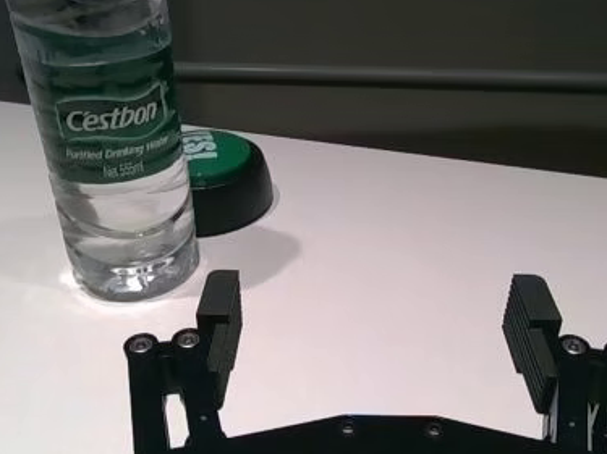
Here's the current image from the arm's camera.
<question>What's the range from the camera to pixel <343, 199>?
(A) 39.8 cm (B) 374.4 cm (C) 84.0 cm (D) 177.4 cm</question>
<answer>A</answer>
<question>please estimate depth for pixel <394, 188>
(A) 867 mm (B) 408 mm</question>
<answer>B</answer>
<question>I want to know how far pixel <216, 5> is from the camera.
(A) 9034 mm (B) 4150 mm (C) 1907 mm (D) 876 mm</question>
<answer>D</answer>
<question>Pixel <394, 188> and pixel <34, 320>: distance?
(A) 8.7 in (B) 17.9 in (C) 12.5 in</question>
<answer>A</answer>
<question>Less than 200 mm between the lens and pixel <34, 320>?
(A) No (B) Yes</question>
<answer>A</answer>
